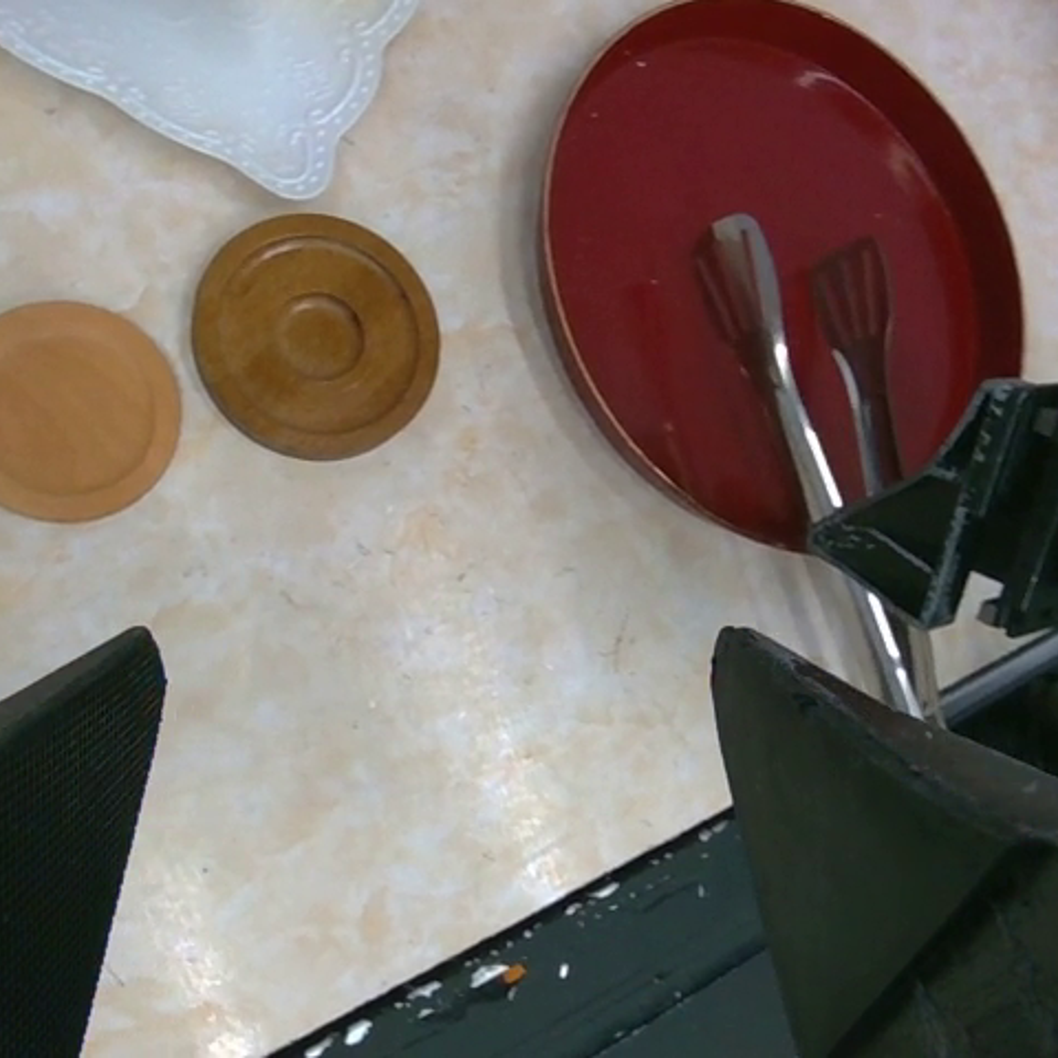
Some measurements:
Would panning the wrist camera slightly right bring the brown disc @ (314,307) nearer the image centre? no
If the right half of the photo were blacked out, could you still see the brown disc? yes
